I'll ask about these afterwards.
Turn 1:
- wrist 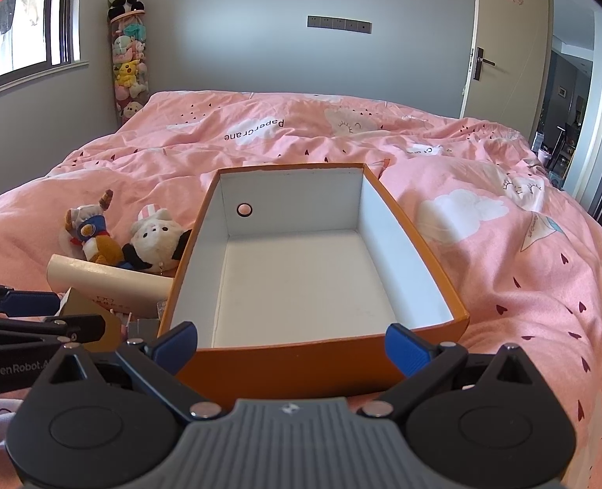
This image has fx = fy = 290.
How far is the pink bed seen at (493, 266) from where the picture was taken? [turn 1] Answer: 25.0 cm.
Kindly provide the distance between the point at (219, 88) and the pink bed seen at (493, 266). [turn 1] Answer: 201.1 cm.
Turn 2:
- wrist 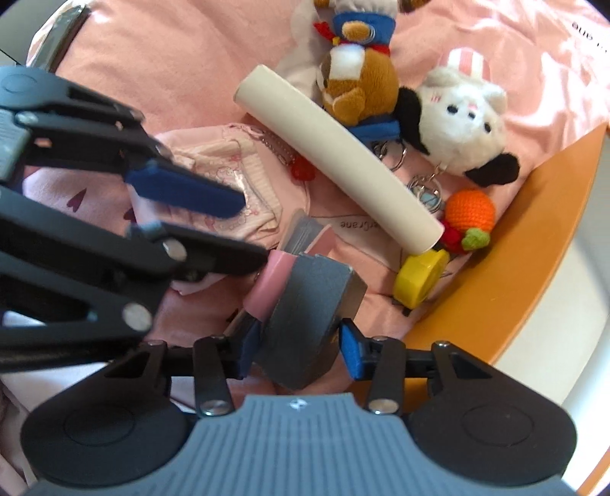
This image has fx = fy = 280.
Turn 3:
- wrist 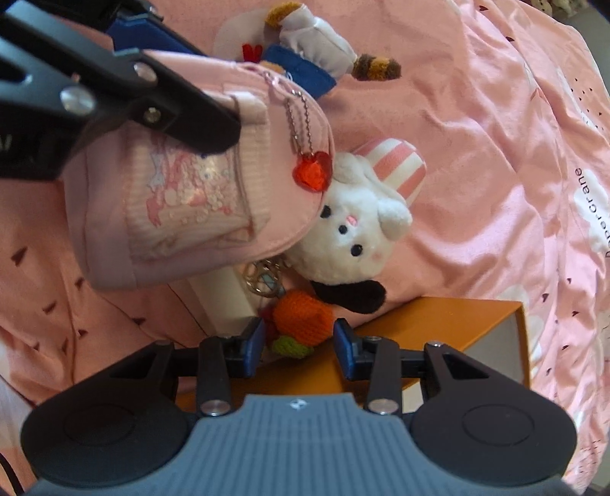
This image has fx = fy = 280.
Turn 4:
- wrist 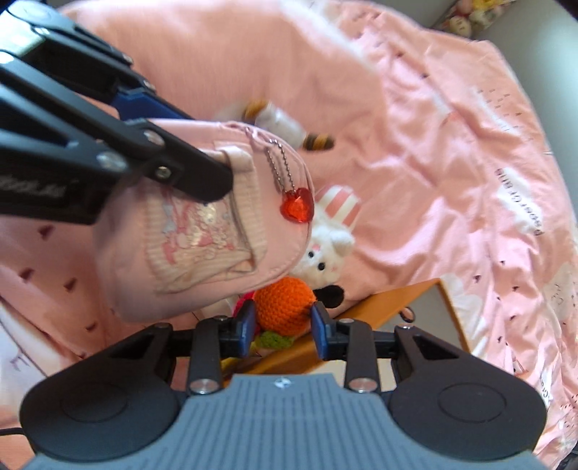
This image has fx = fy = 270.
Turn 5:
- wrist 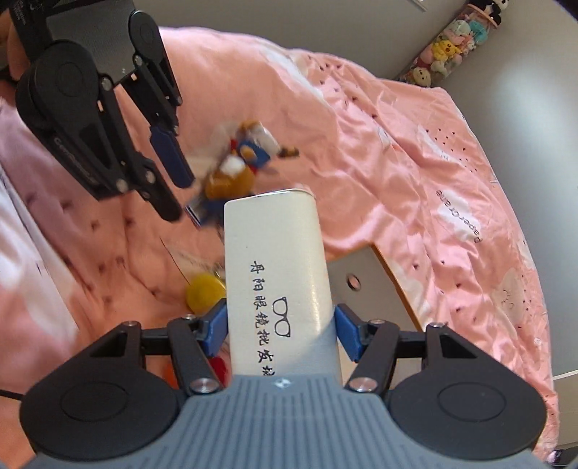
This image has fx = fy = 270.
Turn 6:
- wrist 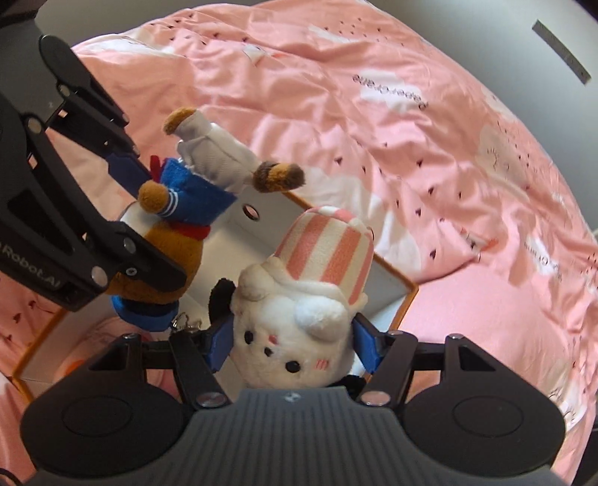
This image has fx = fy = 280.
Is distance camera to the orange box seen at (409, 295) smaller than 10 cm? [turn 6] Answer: No.
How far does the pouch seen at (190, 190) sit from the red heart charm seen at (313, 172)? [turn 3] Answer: 5.8 cm.
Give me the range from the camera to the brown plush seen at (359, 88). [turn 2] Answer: 15.3 cm.
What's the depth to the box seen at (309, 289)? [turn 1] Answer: 36.4 cm.
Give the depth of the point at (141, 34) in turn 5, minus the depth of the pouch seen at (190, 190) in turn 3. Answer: 2.4 cm.
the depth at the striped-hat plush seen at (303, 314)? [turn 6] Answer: 11.7 cm.
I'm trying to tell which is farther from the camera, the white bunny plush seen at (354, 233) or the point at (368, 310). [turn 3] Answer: The point at (368, 310).
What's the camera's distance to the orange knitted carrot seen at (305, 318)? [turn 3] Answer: 18.3 cm.
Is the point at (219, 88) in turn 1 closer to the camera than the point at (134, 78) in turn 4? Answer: No.
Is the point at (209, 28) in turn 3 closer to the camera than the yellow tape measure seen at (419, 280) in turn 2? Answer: Yes.
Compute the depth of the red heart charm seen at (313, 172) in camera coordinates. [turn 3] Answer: 12.4 cm.
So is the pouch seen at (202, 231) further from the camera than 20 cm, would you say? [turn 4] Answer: No.
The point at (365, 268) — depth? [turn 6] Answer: 13.8 cm.
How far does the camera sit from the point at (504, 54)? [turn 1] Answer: 134.5 cm.
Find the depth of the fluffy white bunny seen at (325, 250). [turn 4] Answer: 22.8 cm.
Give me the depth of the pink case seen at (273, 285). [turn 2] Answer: 14.6 cm.
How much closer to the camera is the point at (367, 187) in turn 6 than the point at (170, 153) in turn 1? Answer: 21.9 cm.
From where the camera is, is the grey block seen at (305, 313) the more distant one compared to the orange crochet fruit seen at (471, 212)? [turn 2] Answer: No.
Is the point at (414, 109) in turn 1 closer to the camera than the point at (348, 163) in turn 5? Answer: No.
